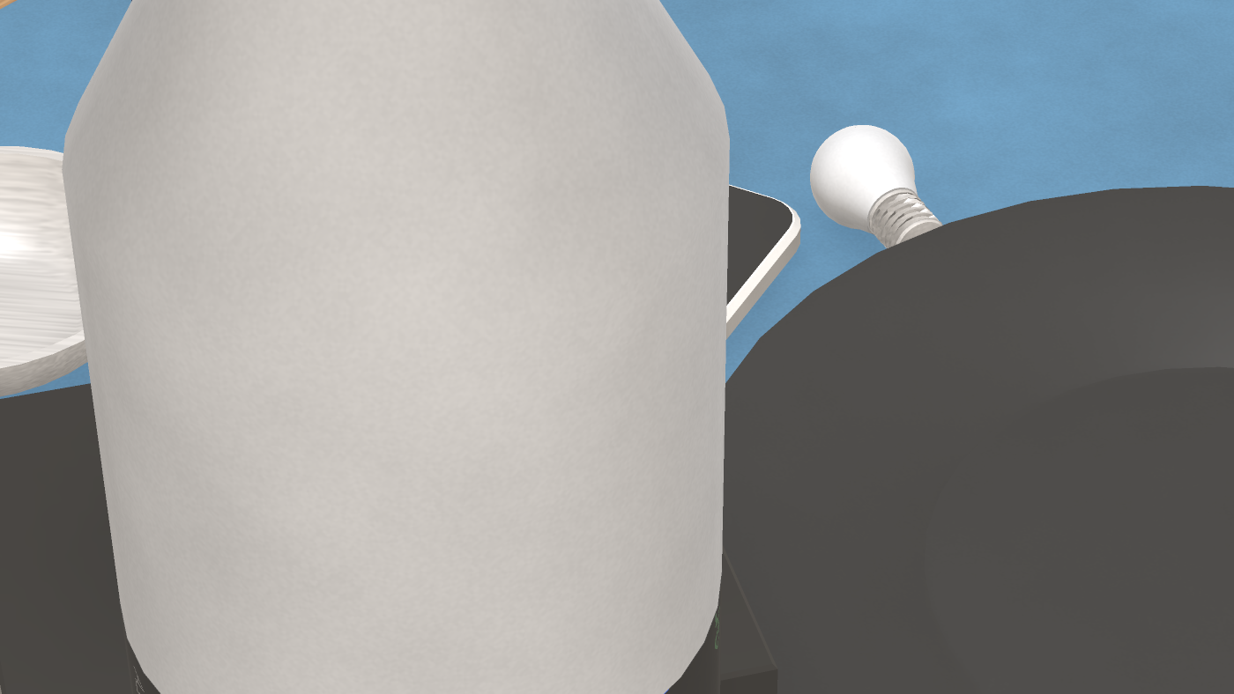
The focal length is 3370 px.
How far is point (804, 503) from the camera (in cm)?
72.0
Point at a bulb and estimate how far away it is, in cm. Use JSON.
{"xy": [870, 185], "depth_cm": 79.7}
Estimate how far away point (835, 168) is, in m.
0.801
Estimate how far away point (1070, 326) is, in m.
0.772
